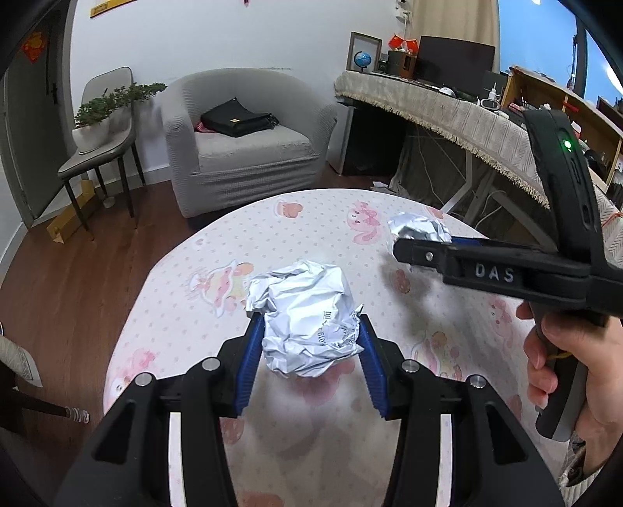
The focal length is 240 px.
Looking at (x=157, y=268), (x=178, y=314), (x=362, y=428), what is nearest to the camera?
(x=362, y=428)

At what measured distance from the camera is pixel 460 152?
3.519 feet

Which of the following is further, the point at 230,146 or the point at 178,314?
the point at 230,146

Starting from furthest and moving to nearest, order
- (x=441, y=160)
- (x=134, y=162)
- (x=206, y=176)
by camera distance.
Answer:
(x=441, y=160), (x=134, y=162), (x=206, y=176)

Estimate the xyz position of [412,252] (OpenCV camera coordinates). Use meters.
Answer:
(0.072, -0.004, 0.157)

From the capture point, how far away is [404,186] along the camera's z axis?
1.447 meters

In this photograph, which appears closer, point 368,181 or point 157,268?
point 157,268

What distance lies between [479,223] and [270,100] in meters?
1.223

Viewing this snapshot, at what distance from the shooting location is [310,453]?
0.356 ft

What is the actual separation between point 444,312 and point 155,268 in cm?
27.2

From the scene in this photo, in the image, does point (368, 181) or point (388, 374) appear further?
point (368, 181)

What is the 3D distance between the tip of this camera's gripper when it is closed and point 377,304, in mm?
86

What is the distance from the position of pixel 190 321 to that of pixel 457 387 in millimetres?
173

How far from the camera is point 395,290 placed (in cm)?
20.6

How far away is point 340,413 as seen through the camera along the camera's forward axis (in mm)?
129

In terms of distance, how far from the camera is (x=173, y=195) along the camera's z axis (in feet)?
3.879

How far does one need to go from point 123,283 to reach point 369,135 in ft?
5.061

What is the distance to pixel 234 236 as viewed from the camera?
0.762ft

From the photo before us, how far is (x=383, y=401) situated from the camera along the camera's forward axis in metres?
0.065

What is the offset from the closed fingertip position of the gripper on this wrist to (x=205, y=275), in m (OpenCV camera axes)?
(-0.090, -0.020, 0.064)

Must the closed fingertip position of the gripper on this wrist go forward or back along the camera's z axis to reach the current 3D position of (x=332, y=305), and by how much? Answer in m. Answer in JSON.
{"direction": "back", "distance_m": 0.028}

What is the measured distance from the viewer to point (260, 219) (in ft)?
0.835

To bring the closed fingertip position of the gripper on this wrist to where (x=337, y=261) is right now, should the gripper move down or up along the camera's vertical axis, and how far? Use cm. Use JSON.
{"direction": "up", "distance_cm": 3.2}

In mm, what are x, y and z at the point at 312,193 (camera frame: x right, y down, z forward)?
(3, -85, 306)

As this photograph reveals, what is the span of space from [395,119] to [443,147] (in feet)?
1.191

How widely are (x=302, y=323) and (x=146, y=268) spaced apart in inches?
38.20

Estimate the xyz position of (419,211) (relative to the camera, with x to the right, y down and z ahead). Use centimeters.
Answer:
(15.8, -6.7, 31.2)
